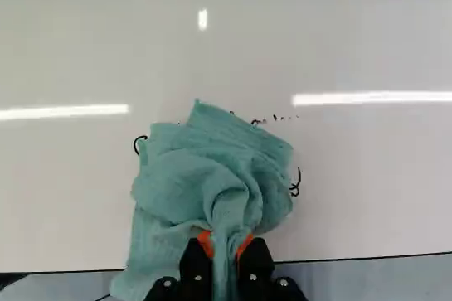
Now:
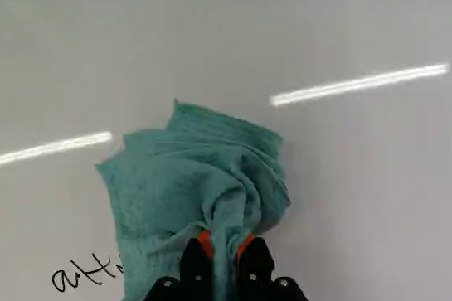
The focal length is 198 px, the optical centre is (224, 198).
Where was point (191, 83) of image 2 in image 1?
out of view
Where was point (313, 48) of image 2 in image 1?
out of view
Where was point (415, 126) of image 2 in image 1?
out of view
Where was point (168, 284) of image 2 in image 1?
on the gripper
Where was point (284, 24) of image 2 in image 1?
out of view
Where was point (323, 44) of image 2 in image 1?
out of view
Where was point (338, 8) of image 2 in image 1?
out of view
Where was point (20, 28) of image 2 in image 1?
out of view
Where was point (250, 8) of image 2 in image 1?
out of view
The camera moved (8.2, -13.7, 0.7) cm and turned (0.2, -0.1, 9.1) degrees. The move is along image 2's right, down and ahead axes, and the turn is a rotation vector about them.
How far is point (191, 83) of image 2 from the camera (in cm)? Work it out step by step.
Match in image 1: out of view, so can't triangulate
Estimated depth ≈ 20.8 cm
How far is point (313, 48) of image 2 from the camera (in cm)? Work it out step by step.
Match in image 1: out of view, so can't triangulate
Estimated depth ≈ 20.1 cm
